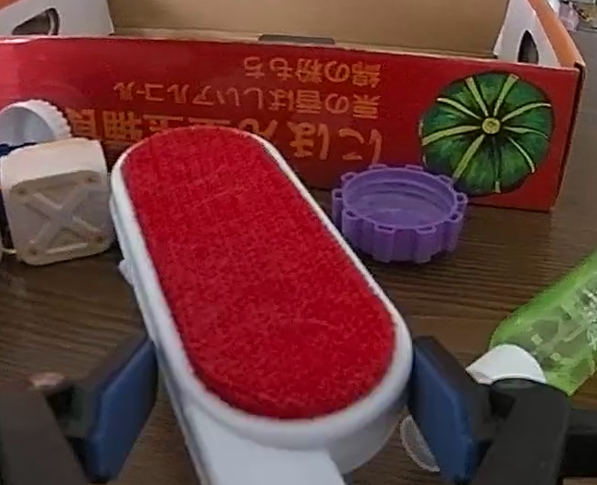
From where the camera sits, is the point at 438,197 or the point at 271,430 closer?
the point at 271,430

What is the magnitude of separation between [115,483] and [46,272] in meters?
0.114

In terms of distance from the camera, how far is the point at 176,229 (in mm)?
163

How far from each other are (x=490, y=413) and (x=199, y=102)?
239 millimetres

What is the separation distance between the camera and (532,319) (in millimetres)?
207

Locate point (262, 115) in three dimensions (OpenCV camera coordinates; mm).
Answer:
(-16, -57, 306)

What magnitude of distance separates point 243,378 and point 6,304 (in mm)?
165

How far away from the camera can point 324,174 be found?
320 mm

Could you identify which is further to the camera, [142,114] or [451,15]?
[451,15]

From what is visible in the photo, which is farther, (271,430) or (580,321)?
(580,321)

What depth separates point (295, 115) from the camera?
0.303m

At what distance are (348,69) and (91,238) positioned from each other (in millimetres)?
129

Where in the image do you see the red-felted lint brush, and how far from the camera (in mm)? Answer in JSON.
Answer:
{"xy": [261, 269], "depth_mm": 150}

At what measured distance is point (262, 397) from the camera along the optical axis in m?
0.119

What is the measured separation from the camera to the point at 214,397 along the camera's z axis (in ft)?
0.404

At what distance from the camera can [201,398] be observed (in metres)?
0.123

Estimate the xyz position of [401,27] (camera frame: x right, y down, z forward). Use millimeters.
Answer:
(78, -161, 495)

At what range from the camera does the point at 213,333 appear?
0.437ft
